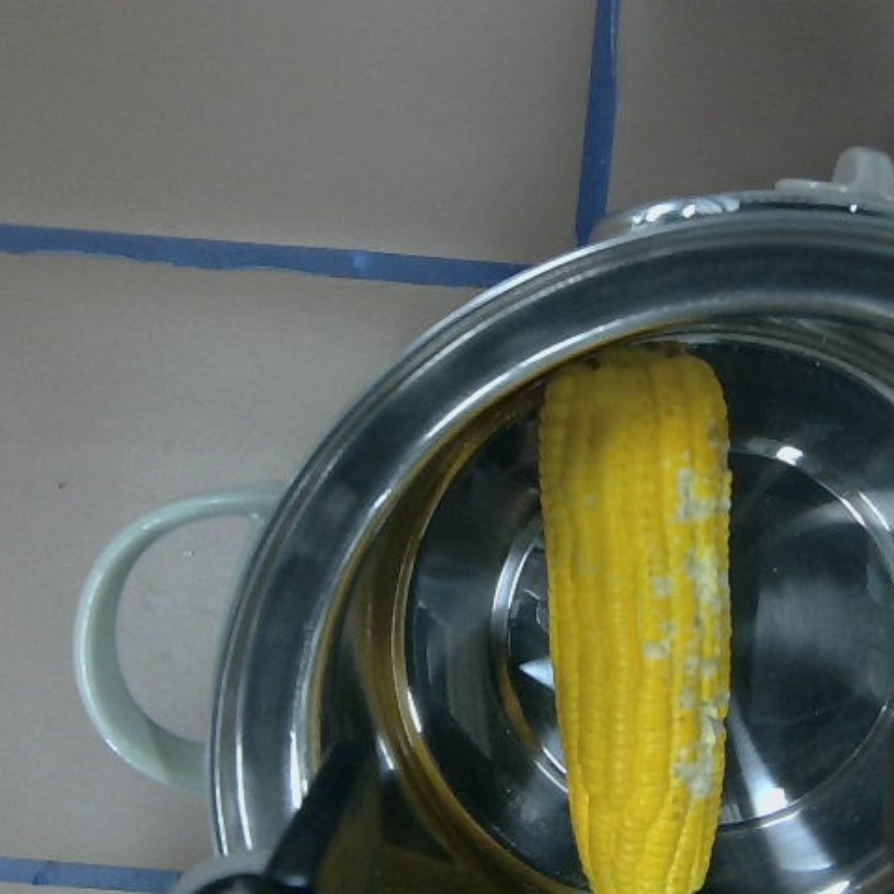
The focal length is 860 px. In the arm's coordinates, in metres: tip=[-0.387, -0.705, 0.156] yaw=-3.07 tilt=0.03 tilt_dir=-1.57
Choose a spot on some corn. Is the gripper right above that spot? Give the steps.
Corn: at (634, 418)
Going straight down, the gripper lands at: (608, 656)
Gap right in the picture ≈ 0.007 m
Gap up in the picture ≈ 0.061 m
Picture right, in the arm's axes = (cos(yaw), sin(yaw)) = (cos(-3.07), sin(-3.07)) = (-0.997, -0.072)
Picture up, in the arm's axes = (-sin(yaw), cos(yaw)) = (0.072, -0.997)
Move = gap right × picture right + gap up × picture up = 0.007 × (-0.997, -0.072) + 0.061 × (0.072, -0.997) = (-0.003, -0.061) m
Target = tip + move = (-0.387, -0.705) + (-0.003, -0.061) = (-0.390, -0.766) m
Distance to move = √((-0.003)² + (-0.061)²) = 0.061 m
Lined up (within 0.02 m)? 0.061 ≥ 0.02, so no
